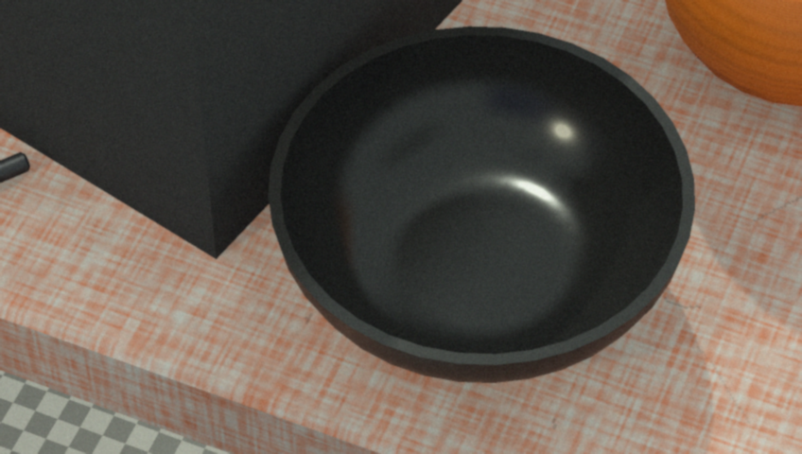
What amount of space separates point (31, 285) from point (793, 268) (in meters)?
0.193

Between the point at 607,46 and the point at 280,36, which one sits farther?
the point at 607,46

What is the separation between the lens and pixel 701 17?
0.634m

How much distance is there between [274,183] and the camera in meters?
0.610

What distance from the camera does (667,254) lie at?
1.992 ft

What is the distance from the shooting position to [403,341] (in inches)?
22.92

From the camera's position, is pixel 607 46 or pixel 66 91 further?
pixel 607 46

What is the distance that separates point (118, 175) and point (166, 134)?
0.036 meters

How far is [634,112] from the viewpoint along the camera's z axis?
630 mm

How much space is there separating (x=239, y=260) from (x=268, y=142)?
0.104ft

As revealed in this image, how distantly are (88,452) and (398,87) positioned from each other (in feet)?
3.476

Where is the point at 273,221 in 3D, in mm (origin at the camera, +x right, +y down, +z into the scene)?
(-31, -1, 603)

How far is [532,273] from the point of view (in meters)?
0.630

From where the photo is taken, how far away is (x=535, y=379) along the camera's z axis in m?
0.616

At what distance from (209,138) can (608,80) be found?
10.4cm

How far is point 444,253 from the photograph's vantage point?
0.634 metres

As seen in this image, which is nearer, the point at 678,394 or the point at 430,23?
the point at 678,394

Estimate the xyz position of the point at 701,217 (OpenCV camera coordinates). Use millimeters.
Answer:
(77, -3, 646)

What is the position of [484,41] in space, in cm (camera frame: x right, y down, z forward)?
(2.1, -4.7, 63.9)

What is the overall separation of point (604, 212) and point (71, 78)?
0.138 metres

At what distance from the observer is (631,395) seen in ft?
2.013
